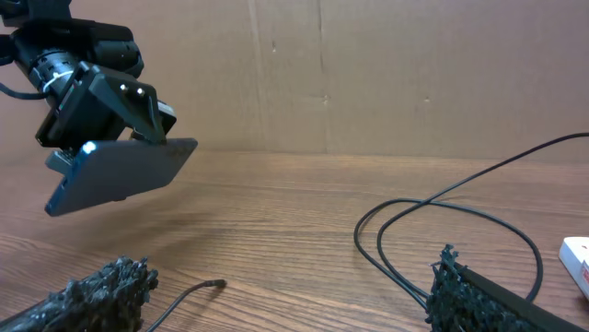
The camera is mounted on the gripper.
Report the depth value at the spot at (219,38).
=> Its depth is about 641 mm.
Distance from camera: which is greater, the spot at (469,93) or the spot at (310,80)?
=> It would be the spot at (310,80).
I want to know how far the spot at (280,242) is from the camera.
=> Approximately 404 mm.
